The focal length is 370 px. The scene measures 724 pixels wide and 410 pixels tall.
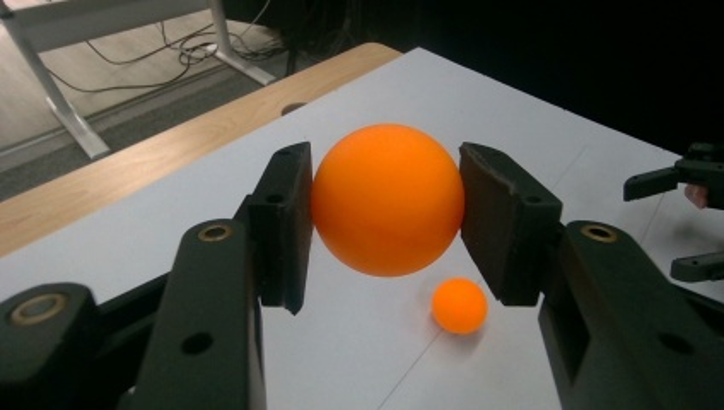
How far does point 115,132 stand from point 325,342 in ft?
5.46

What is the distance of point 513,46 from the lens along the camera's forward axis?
49.17 inches

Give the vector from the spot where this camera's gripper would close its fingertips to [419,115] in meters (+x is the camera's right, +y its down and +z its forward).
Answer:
(0.071, -0.114, 0.380)

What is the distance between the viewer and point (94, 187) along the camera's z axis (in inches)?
15.64

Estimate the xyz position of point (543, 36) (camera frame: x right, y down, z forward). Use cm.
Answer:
(57.0, -52.8, 115.2)

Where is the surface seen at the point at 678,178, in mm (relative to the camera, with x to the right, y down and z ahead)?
(278, -24, 322)

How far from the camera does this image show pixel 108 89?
1.75 m

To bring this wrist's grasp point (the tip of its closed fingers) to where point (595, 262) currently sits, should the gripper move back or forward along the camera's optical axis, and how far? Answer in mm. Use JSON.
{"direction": "back", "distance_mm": 40}

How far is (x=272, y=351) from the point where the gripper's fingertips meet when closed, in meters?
0.20

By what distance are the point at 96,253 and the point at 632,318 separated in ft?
1.21

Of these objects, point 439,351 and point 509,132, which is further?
point 509,132

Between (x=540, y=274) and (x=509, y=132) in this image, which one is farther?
(x=509, y=132)

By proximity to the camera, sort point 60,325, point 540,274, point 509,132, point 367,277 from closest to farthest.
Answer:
point 60,325
point 540,274
point 367,277
point 509,132

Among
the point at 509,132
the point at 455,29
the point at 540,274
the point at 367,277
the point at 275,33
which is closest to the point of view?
the point at 540,274

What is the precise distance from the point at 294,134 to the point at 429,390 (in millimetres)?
312

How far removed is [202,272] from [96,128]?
6.084 ft

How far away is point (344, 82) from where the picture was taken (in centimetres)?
58.0

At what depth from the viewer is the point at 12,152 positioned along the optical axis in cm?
140.8

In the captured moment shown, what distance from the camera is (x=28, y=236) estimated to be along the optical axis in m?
0.35

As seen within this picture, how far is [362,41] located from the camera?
1.61 meters

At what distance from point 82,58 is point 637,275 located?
2.54 meters

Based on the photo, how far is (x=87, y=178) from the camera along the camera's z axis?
1.328 ft

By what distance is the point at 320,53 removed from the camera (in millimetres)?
1940

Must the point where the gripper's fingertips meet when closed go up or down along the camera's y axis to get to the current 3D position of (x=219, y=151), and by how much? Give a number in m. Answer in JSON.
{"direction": "up", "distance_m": 0.056}

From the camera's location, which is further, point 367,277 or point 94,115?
point 94,115

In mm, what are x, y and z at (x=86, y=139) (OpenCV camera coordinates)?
(-1069, -257, 1424)

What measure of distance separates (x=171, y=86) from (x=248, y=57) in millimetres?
453
